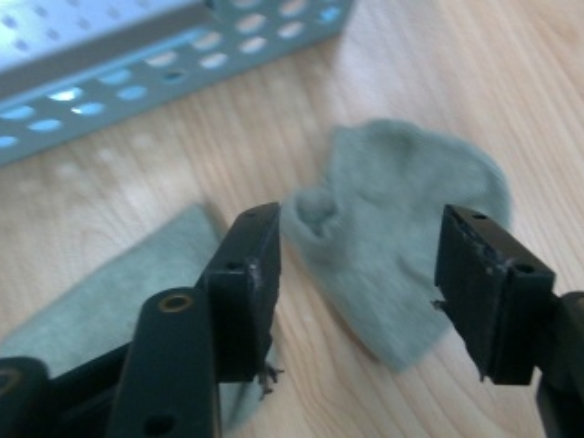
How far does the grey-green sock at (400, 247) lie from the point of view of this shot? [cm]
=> 14.2 centimetres
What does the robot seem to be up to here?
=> picking up a piece of fabric
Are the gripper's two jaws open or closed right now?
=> open
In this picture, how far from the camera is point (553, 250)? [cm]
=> 16.1 centimetres
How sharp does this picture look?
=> It looks rather soft and blurry, with little fine detail visible.
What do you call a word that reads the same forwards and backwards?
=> It is called a palindrome, such as "level".
